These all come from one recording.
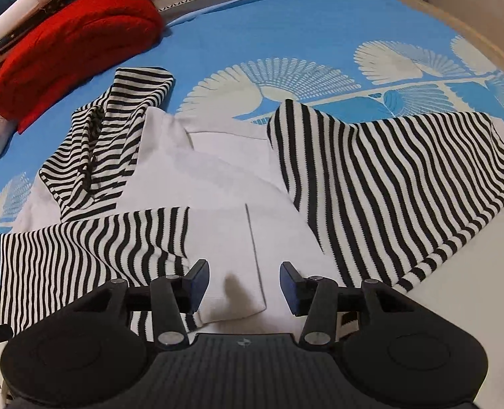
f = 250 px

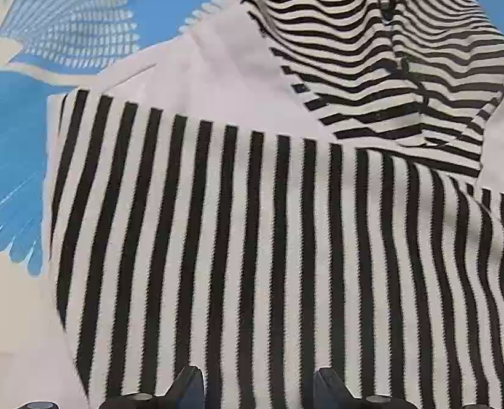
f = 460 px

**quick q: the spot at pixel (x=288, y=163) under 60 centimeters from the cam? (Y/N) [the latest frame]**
Y

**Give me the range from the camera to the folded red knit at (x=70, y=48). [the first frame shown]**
About 42 centimeters

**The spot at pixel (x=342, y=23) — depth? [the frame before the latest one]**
About 44 centimeters

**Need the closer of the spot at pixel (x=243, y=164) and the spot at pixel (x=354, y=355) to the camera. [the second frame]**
The spot at pixel (x=354, y=355)

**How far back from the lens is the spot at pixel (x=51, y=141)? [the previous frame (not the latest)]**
About 41 centimeters

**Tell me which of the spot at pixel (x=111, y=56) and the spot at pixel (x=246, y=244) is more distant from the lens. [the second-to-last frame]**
The spot at pixel (x=111, y=56)

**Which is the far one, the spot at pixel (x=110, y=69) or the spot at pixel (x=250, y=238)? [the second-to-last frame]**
The spot at pixel (x=110, y=69)

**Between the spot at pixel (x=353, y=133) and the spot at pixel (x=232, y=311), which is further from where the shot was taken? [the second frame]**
The spot at pixel (x=353, y=133)

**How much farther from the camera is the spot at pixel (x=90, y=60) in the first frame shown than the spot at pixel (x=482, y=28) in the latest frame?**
13 centimeters

